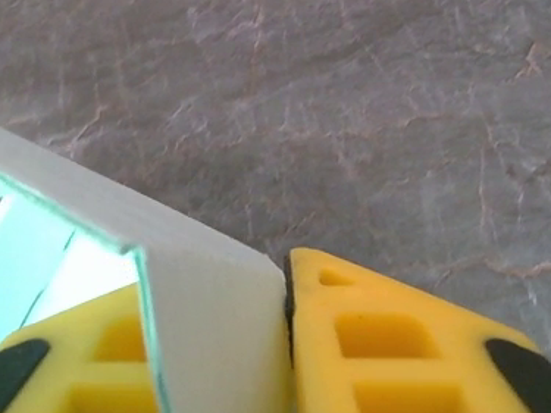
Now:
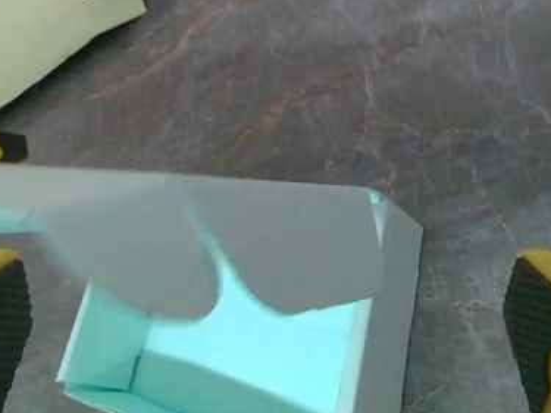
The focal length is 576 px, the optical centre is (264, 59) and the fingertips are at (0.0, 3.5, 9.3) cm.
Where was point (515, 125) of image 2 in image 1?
out of view
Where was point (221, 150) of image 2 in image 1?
[68, 6]
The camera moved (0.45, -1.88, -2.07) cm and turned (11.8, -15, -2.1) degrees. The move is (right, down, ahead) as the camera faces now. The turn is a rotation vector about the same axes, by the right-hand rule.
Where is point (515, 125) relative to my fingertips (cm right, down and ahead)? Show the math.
Match in image 1: out of view, so can't triangulate
Estimated depth: about 23.7 cm
Right of the camera = (x - centre x) * depth / focal length = (515 - 264) * 23.7 / 576 = 10.3 cm
Down from the camera = (y - centre y) * depth / focal length = (125 - 59) * 23.7 / 576 = 2.7 cm
Offset = (right, down, depth) - fingertips = (10.3, 2.7, 23.7) - (0.0, 3.5, 9.3) = (10.3, -0.8, 14.4) cm
Would closing now pinch that exact spot? no
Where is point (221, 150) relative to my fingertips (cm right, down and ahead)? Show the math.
Match in image 1: (68, 6)
Lens distortion: small
Without the rotation = (68, 6) rotated by (-11.8, 15, 2.1) degrees = (226, 121)
Parallax in y = 121 - 150 = -29 px
Pixels from centre = 121 - 59 = 62 px
Depth = (focal length * move down - pixels from centre * move ahead) / parallax = (576 * (-1.88) - 62 * (-2.07)) / (-29) = (-1082.88 - (-128.34)) / (-29) = -954.54 / (-29) = 32.9 cm
Right of the camera = (x - centre x) * depth / focal length = (221 - 264) * 32.9 / 576 = -2.5 cm
Down from the camera = (y - centre y) * depth / focal length = (150 - 59) * 32.9 / 576 = 5.2 cm
Offset = (right, down, depth) - fingertips = (-2.5, 5.2, 32.9) - (0.0, 3.5, 9.3) = (-2.5, 1.7, 23.6) cm
Would closing now pinch that exact spot? no
